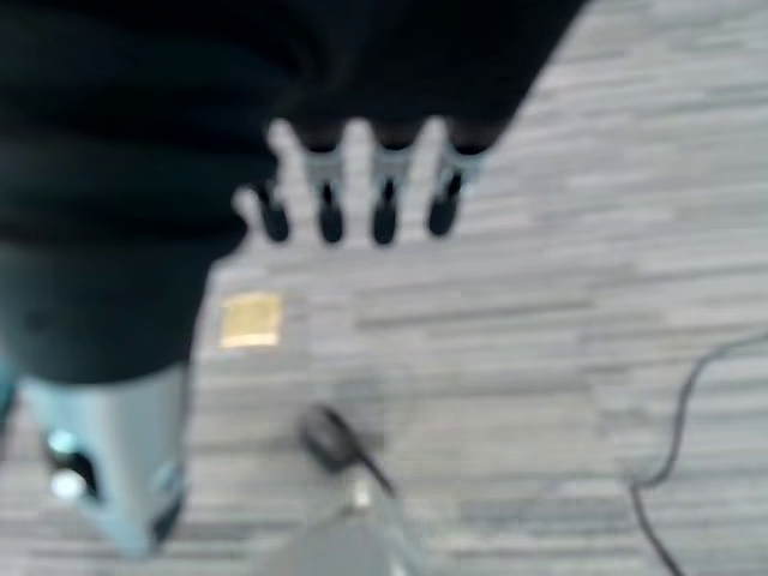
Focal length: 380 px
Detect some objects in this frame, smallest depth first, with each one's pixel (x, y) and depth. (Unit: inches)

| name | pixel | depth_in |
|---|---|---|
| black plastic object | [437, 204] | 5.3 |
| black plastic object | [275, 219] | 6.2 |
| black plastic object | [384, 226] | 6.4 |
| black plastic object | [325, 435] | 20.9 |
| yellow square | [251, 319] | 24.5 |

